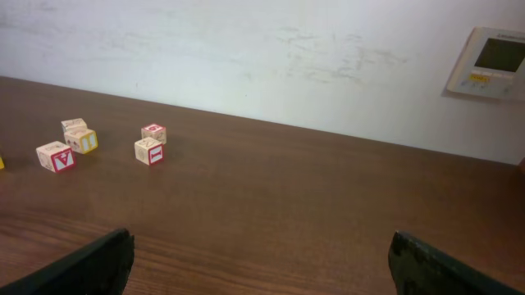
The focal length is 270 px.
**Question:** Relative to the hand, does the red-topped cube at (153,130) fall on the left or right?
**Answer:** Left

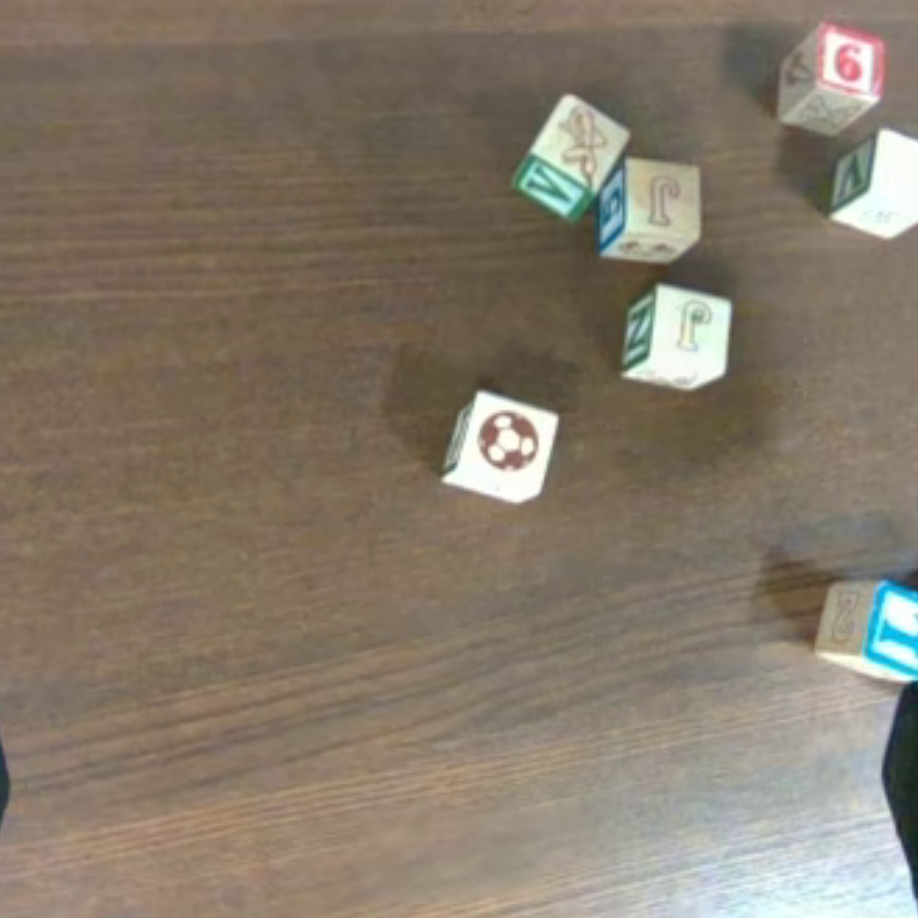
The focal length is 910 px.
**Question:** Relative to the hand, does the blue-faced cube at (908,631) fall on the left or right?
**Answer:** Right

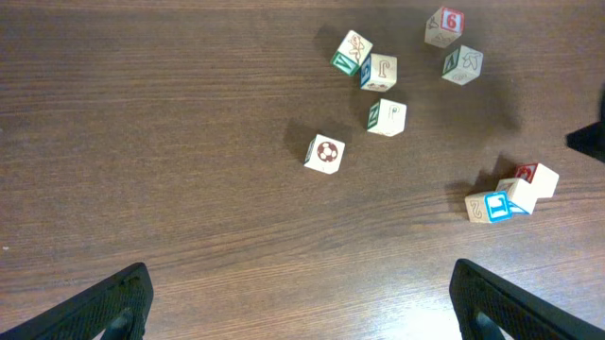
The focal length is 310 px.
**Question:** Relative to the hand, does the blue-faced block at (496,205) fall on the left or right?
**Answer:** Right

